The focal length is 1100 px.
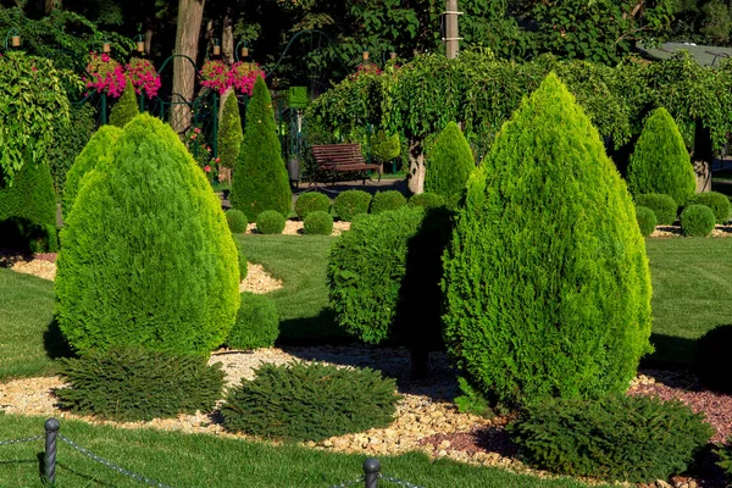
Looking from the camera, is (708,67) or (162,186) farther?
(708,67)

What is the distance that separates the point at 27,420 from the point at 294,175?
2015cm

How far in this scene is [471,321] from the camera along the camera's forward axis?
23.7 feet

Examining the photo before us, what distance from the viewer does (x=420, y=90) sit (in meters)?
21.1

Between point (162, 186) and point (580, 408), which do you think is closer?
point (580, 408)

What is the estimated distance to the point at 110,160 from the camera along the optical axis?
877cm

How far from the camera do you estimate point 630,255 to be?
7.09m

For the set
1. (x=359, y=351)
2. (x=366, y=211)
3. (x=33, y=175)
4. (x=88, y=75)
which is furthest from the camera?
(x=88, y=75)

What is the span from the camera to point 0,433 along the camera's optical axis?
7262 millimetres

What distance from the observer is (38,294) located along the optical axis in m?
13.5

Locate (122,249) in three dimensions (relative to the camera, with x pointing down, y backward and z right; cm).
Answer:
(4, -848, -188)

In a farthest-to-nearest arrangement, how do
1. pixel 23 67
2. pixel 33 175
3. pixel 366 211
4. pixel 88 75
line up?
pixel 88 75, pixel 366 211, pixel 33 175, pixel 23 67

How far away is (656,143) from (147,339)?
1487cm

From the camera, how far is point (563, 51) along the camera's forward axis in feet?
101

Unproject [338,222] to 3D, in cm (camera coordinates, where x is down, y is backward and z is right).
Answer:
(-40, -2066, -52)

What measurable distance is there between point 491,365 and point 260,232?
12.2m

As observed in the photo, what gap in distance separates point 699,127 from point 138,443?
19553mm

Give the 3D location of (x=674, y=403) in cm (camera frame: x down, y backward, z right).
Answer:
(96, -658, 185)

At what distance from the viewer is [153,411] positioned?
305 inches

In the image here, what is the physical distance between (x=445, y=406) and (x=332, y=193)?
68.4ft

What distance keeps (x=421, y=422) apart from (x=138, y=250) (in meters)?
2.62

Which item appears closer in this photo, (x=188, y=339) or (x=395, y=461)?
(x=395, y=461)

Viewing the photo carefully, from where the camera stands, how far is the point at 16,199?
1623 cm
